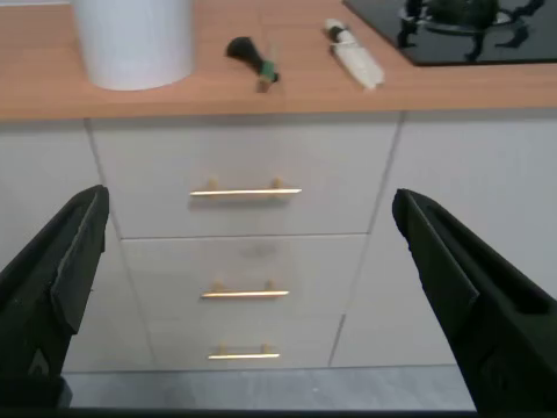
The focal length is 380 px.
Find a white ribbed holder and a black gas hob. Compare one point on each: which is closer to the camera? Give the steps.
White ribbed holder: at (136, 33), depth ≈ 42.6 cm
Black gas hob: at (448, 33), depth ≈ 55.3 cm
Compare the depths: 42.6 < 55.3
Closer to the camera: white ribbed holder
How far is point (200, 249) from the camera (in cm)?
62.5
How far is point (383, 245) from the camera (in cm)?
59.0
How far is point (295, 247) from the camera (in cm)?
61.0
